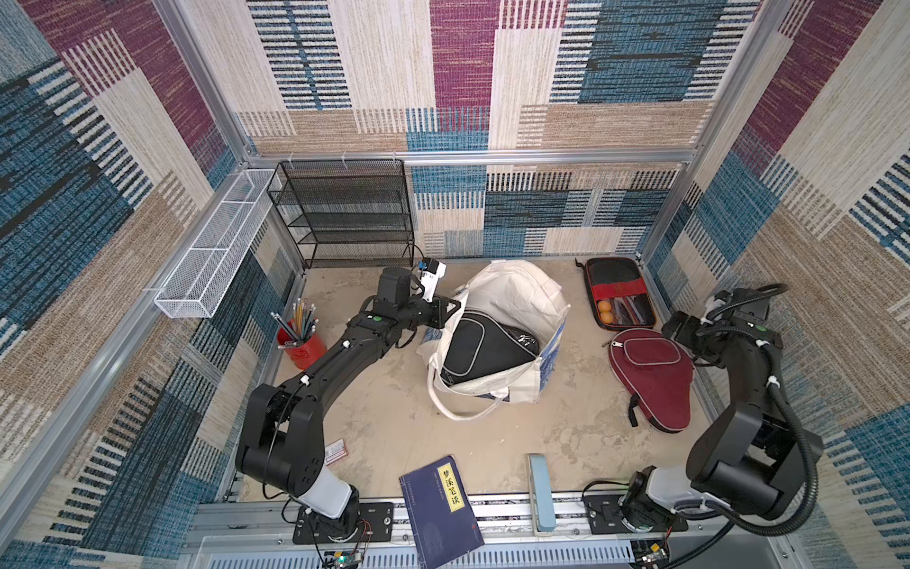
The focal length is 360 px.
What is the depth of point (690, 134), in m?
0.940
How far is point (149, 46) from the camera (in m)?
0.670
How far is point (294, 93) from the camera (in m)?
0.834
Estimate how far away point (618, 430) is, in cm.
86.9
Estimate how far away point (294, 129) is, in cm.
90.0
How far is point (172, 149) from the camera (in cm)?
71.8
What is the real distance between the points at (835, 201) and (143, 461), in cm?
130.3
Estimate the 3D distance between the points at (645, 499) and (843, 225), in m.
0.584
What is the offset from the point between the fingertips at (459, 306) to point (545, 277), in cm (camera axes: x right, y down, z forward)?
20.4, -6.8, 0.7
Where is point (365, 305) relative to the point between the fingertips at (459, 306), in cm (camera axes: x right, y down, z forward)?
-18.1, -0.6, -15.5
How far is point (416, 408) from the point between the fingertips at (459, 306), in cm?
29.1
